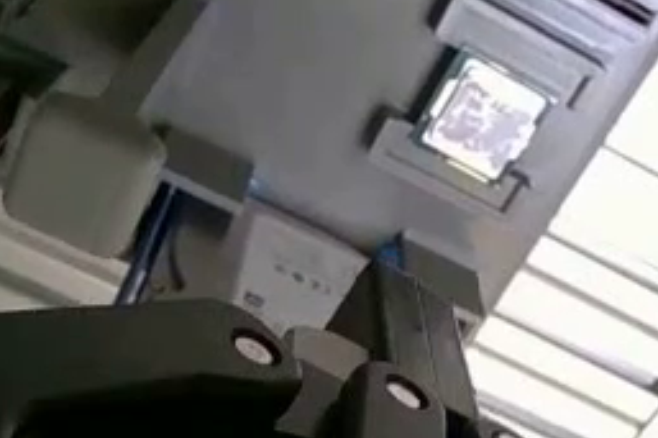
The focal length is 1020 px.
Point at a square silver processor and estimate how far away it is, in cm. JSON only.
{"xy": [485, 116], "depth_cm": 33.9}
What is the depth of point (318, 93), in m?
0.35
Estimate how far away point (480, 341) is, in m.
0.41
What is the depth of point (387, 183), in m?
0.36
